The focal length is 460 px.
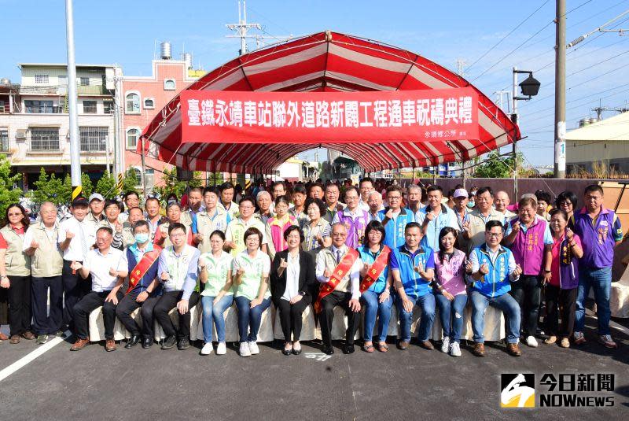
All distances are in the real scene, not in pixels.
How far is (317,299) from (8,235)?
3.49m

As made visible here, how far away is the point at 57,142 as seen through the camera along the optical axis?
33.0 meters

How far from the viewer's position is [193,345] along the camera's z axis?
200 inches

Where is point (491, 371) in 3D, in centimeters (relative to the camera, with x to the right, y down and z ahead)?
(166, 151, 430)

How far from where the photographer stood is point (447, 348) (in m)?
4.77

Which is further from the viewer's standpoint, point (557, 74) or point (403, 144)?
point (403, 144)

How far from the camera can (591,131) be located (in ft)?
72.0

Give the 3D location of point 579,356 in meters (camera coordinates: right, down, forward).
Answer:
(2.65, 1.46, 4.59)

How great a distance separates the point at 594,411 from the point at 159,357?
3.94m

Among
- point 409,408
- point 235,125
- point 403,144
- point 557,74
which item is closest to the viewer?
point 409,408

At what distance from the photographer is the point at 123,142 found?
107 feet

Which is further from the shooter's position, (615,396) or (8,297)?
(8,297)

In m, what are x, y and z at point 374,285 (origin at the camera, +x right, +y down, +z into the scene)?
(0.64, 0.80, 4.91)

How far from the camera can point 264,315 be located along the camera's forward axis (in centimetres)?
502

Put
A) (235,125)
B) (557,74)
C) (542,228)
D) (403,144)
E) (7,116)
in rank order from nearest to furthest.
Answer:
(542,228)
(235,125)
(557,74)
(403,144)
(7,116)

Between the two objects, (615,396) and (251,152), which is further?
(251,152)

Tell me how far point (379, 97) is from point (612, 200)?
14.6 feet

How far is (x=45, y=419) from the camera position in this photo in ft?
11.5

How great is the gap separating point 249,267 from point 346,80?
517 centimetres

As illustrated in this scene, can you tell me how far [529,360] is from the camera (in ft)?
14.9

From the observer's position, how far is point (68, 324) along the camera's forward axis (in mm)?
5621

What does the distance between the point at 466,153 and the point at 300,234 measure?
718cm

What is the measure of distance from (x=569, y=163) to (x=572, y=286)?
25573 millimetres
